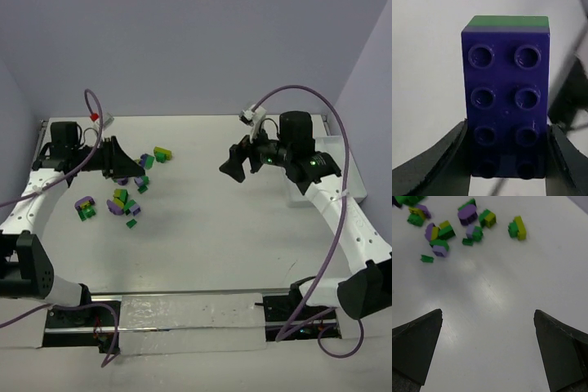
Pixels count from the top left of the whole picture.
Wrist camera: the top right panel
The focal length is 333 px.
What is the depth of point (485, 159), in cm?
13.1
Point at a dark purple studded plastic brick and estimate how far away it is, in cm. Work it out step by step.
Position in the image: (506, 106)
Edge pixels: (505, 16), (505, 177)
Span in pixels = 177 - 16 = 161 px
True span ~ 6.5 cm
Distance from the camera = focal length * true span / span in pixels = 333 * 6.5 / 161 = 13.4 cm
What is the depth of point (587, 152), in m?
0.791
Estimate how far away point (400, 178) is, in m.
0.084
